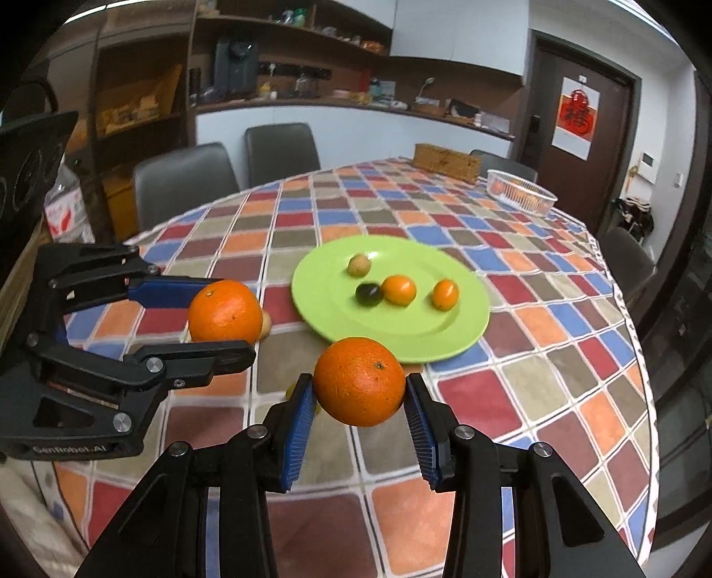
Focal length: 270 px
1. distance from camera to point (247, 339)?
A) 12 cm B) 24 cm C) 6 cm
A)
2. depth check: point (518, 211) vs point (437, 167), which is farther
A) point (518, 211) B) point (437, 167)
B)
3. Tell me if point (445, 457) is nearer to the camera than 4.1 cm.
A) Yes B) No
B)
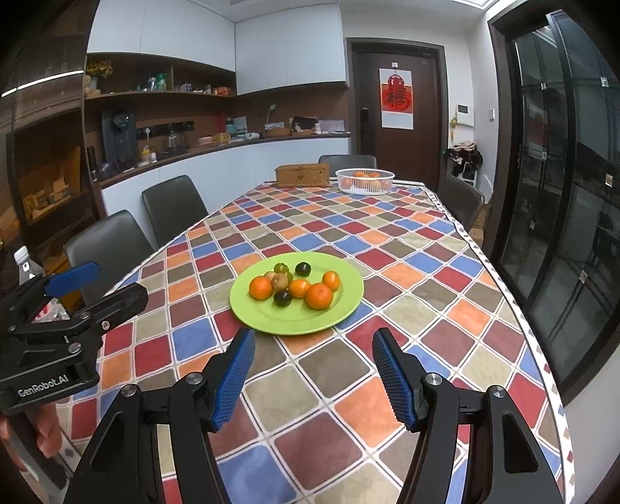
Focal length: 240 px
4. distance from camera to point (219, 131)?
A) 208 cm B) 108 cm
A)
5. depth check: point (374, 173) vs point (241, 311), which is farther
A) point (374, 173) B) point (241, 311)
A)
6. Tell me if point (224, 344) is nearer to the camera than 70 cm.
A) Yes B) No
A)
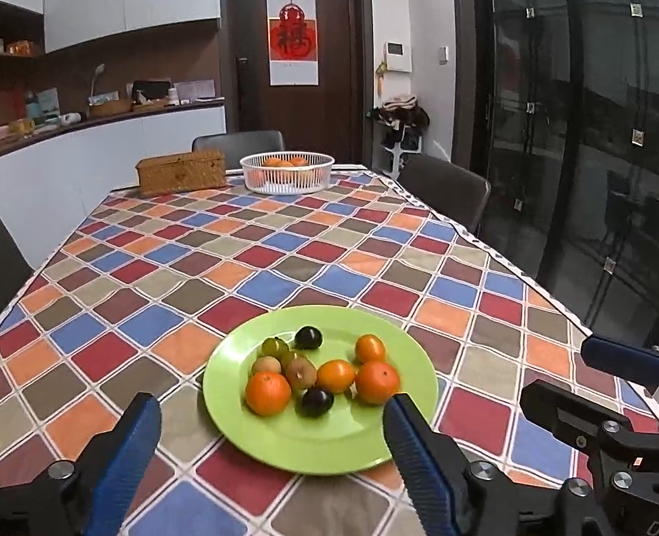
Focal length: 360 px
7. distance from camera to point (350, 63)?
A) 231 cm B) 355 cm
A)
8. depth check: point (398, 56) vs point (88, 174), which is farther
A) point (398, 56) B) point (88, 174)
A)
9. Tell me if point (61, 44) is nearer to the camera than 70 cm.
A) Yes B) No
B)
